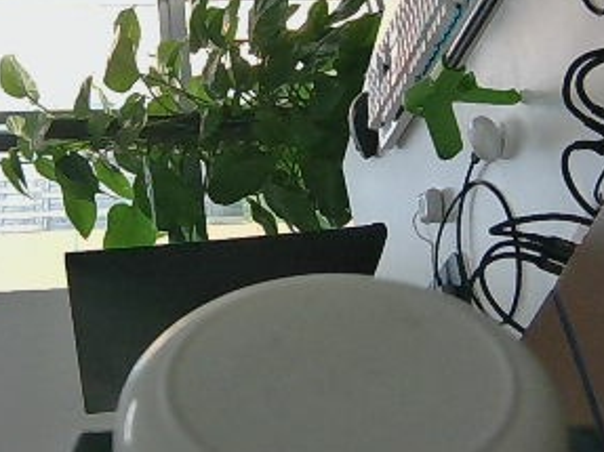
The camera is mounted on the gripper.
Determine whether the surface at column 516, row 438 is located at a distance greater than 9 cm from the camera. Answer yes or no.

yes

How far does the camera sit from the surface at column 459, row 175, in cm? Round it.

about 117 cm

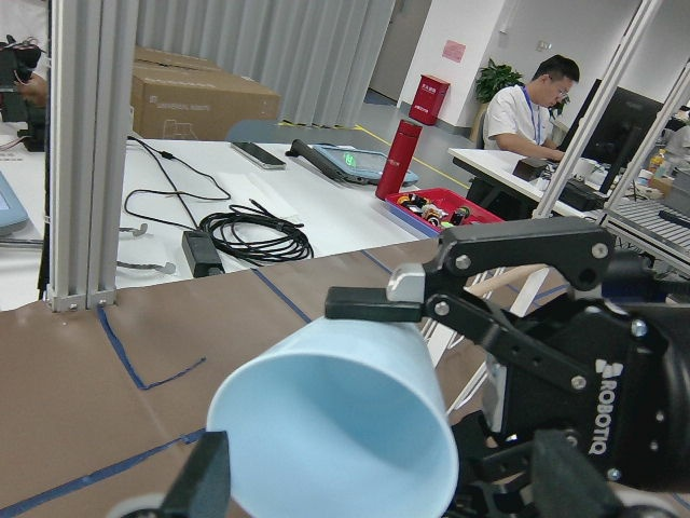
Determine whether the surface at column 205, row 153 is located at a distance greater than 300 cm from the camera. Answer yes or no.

no

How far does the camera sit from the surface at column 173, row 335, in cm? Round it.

about 58 cm

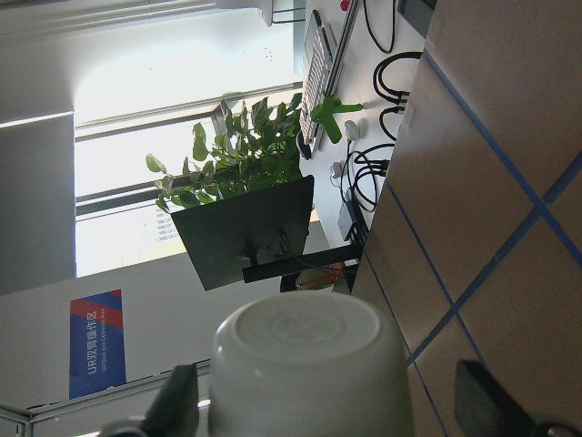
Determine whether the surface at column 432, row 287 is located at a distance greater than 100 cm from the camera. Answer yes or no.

no

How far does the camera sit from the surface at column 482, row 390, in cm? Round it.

about 12 cm

